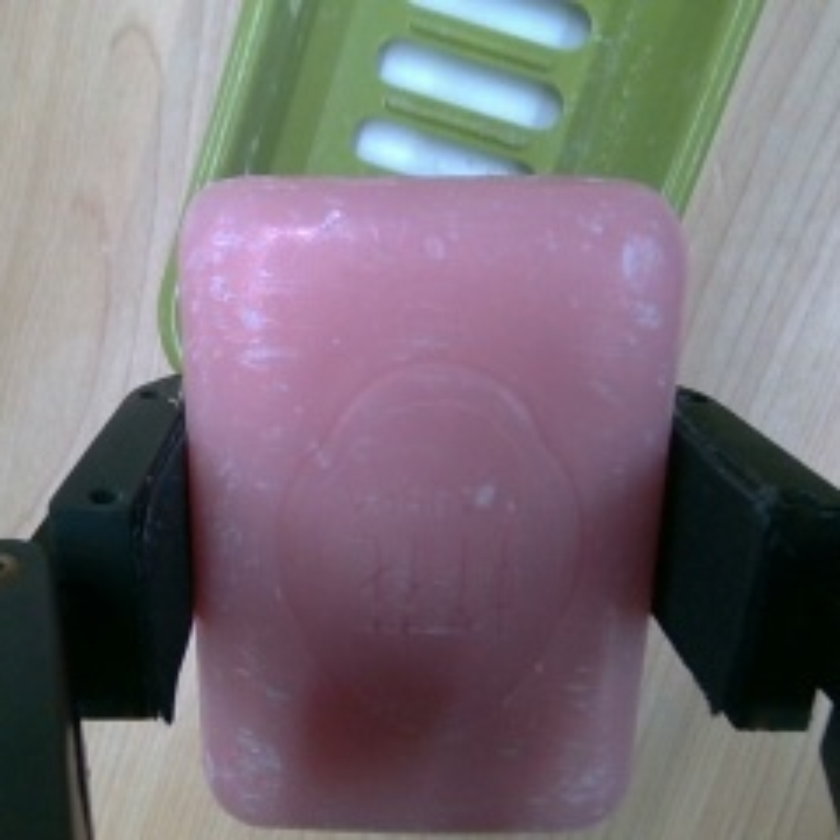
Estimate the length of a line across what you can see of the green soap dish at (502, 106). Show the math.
Physical size: about 9.6 cm
Edge pixels: (218, 105), (722, 105)
Size in pixels = 722 - 218 = 504 px
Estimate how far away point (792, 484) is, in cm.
7.0
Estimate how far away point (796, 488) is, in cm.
7.0
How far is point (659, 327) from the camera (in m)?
0.072
